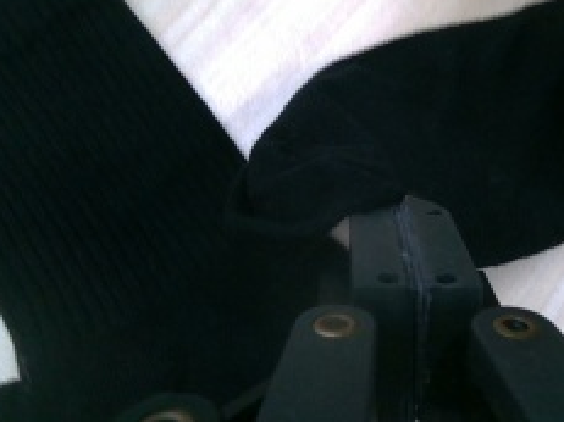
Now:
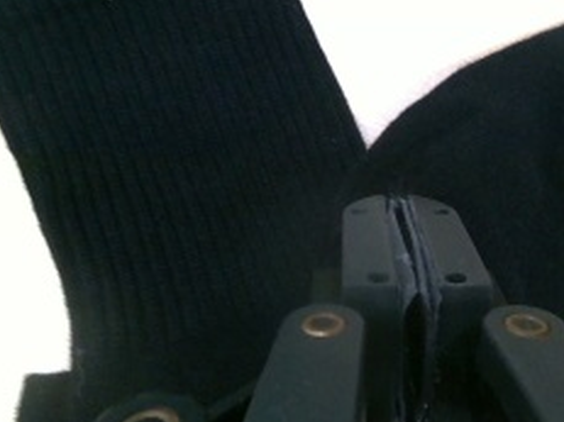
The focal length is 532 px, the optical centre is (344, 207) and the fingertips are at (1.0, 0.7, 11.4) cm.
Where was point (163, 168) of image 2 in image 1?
[66, 205]
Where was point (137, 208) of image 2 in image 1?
[50, 240]
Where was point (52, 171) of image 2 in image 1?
out of view
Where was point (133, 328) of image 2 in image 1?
[65, 332]
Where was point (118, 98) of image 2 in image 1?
[15, 151]
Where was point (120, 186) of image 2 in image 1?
[32, 224]
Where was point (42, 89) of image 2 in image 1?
out of view
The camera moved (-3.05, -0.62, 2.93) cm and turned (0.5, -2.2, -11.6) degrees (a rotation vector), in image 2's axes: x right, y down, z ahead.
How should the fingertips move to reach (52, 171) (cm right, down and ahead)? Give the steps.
In image 1: out of view, so can't triangulate
Depth ≈ 11.9 cm
Right of the camera = (x - centre x) · depth / focal length = (52 - 344) · 11.9 / 532 = -6.5 cm
Down from the camera = (y - centre y) · depth / focal length = (171 - 207) · 11.9 / 532 = -0.8 cm
From the fingertips = (right, down, depth) - fingertips = (-6.5, -0.8, 11.9) - (1.0, 0.7, 11.4) = (-7.5, -1.5, 0.5) cm
Would closing now pinch that exact spot? no
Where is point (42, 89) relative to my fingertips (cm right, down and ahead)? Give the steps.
In image 1: out of view, so can't triangulate
Depth ≈ 12.1 cm
Right of the camera = (x - centre x) · depth / focal length = (42 - 344) · 12.1 / 532 = -6.9 cm
Down from the camera = (y - centre y) · depth / focal length = (89 - 207) · 12.1 / 532 = -2.7 cm
From the fingertips = (right, down, depth) - fingertips = (-6.9, -2.7, 12.1) - (1.0, 0.7, 11.4) = (-7.9, -3.4, 0.7) cm
Would closing now pinch that exact spot? no
